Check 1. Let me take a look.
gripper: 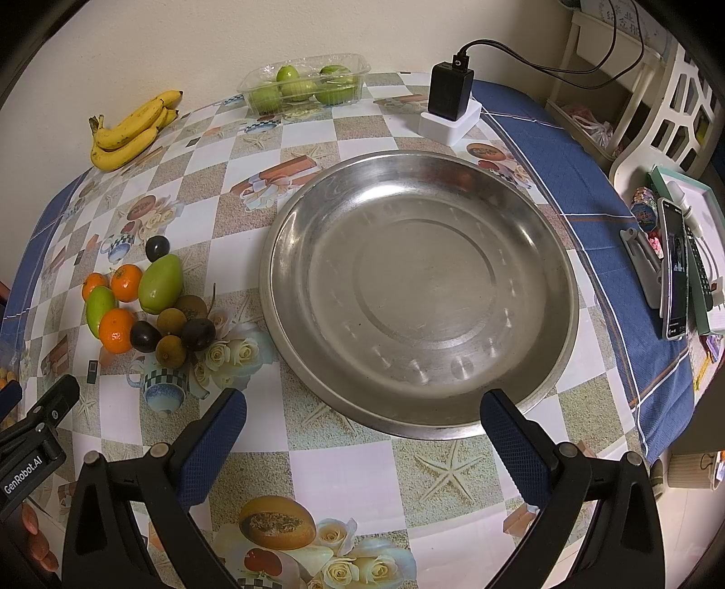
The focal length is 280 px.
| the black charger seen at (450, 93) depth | 21.9 cm |
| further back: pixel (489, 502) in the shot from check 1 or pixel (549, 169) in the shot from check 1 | pixel (549, 169) in the shot from check 1 |
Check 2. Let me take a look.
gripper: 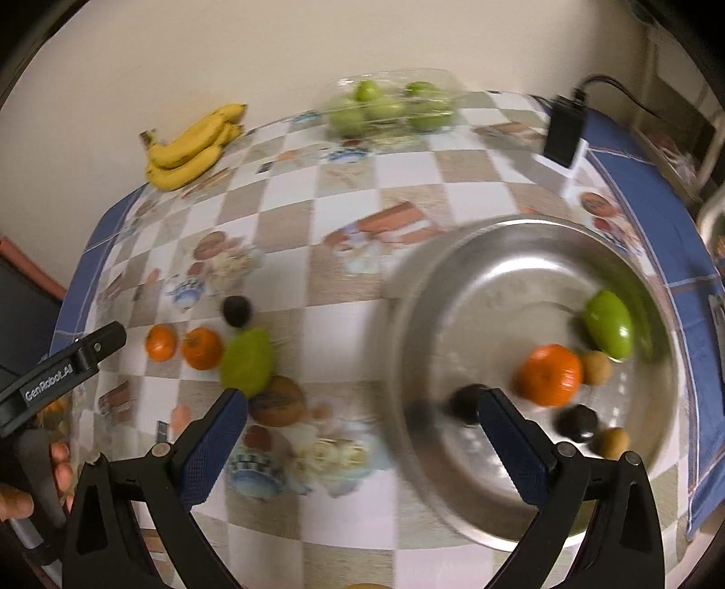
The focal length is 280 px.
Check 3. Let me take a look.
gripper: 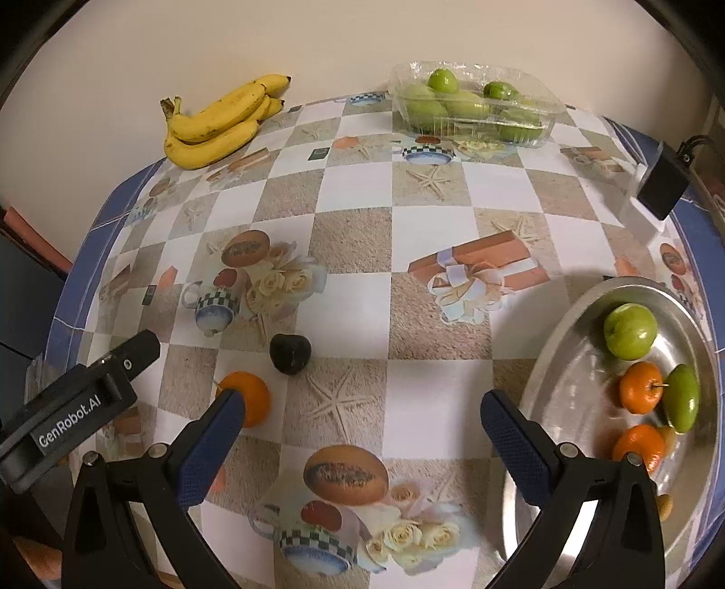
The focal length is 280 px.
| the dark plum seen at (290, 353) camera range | 16.3 cm |
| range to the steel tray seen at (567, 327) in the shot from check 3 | 12.3 cm |
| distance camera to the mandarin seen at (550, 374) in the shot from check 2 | 13.0 cm |
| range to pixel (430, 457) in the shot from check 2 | 14.2 cm |
